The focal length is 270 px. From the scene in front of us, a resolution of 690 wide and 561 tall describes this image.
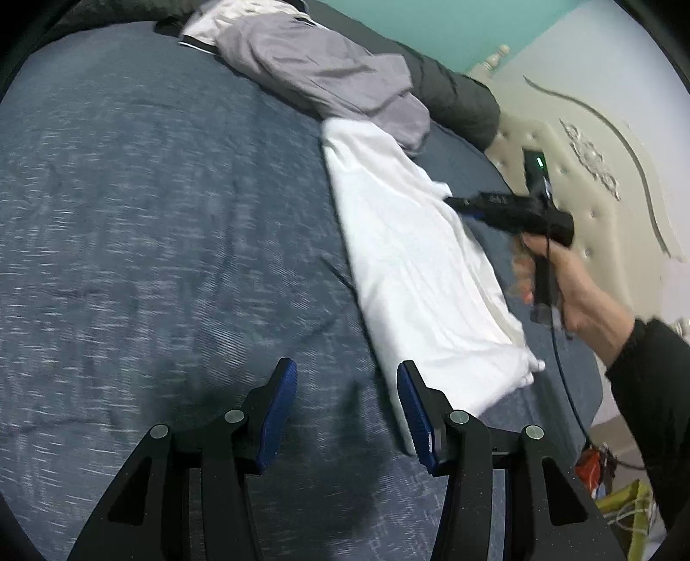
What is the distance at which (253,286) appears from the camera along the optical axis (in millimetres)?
150

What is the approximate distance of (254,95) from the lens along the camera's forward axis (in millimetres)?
258

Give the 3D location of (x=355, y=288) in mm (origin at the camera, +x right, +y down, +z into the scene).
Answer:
(7, -1, 200)

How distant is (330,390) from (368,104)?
0.402 meters

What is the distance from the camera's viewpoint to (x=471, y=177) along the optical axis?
615 millimetres

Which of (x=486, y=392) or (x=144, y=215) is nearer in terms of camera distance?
(x=144, y=215)

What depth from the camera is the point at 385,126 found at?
1.237 ft

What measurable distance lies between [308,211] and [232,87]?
0.232 metres

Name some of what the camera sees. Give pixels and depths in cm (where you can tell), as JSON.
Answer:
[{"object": "cream padded headboard", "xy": [604, 194]}, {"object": "bed", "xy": [151, 194], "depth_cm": 12.9}, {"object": "white garment", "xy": [413, 258], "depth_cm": 24.2}]

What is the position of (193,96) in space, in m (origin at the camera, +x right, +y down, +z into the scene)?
(-0.168, -0.214, 0.194)

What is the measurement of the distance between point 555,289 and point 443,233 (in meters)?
0.160

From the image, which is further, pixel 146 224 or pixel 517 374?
pixel 517 374

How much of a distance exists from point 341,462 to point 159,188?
20.8 cm

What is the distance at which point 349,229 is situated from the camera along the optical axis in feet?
0.705

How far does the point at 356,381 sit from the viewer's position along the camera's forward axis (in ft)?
0.550

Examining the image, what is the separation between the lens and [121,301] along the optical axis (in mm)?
99

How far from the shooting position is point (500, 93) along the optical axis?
742 mm

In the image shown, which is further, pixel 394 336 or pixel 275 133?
pixel 275 133
